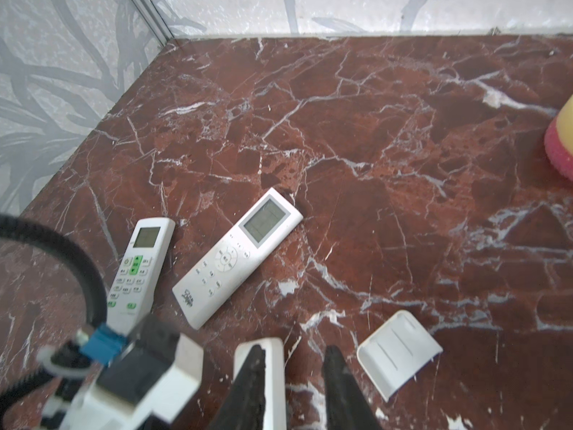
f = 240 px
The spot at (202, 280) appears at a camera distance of 10.2 inches.
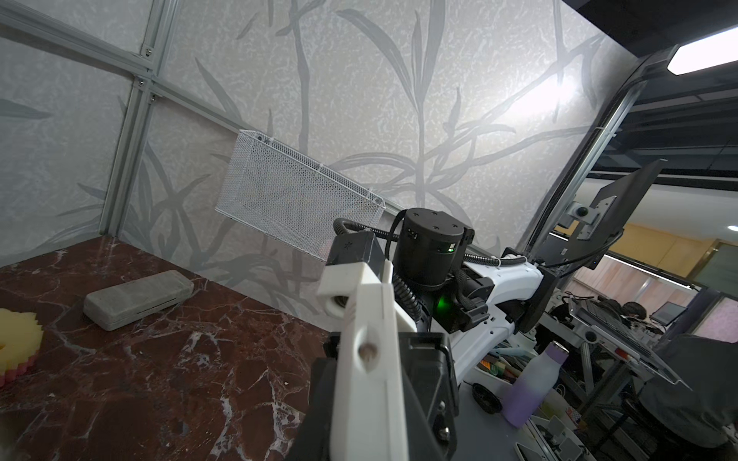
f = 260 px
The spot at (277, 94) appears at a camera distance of 24.7 inches.
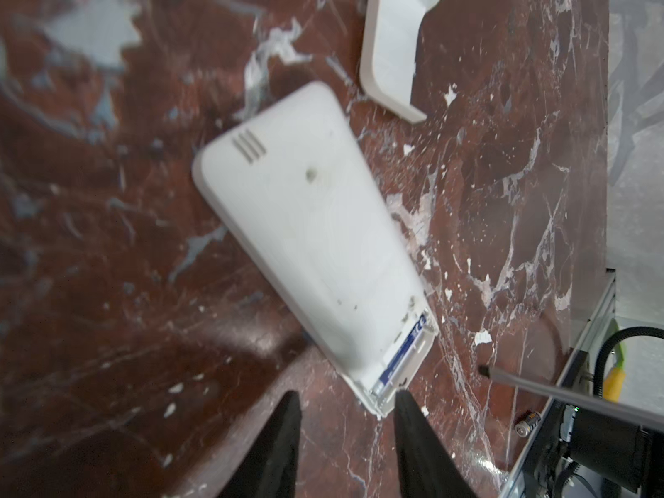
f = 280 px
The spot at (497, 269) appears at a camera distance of 8.2 inches.
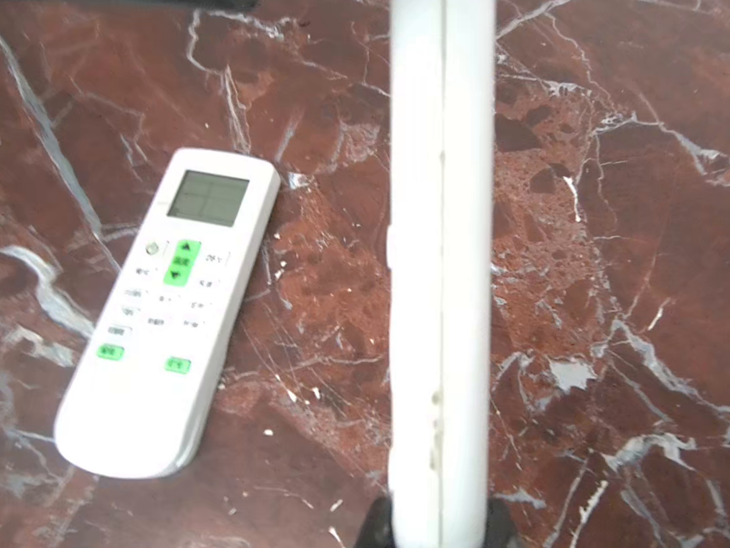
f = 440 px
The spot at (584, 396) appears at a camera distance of 7.7 inches.
